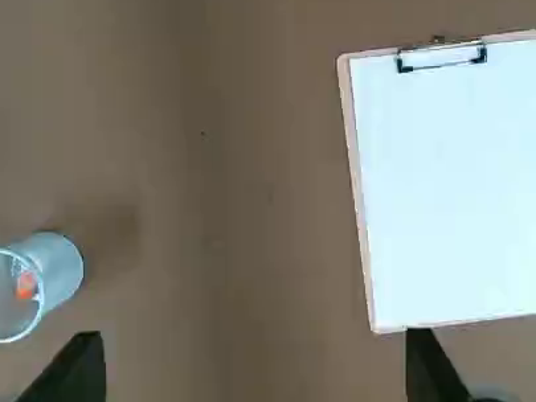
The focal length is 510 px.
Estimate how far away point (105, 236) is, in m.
0.569
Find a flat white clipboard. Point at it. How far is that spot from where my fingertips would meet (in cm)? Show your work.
Where the fingertips would meet: at (259, 332), depth ≈ 15.6 cm
Flat white clipboard: at (458, 180), depth ≈ 56.2 cm
Ahead = object depth − fingertip depth = 56.2 − 15.6 = 40.6 cm
Right of the fingertips ≈ 19.6 cm
Down from the fingertips ≈ -2.4 cm
Total distance = √(ahead² + right² + down²) = √(40.6² + 19.6² + (-2.4)²) = 45.1 cm
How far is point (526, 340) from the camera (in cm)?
56.8
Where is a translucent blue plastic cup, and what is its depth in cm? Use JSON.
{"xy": [12, 288], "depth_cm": 53.8}
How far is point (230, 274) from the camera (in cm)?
56.9
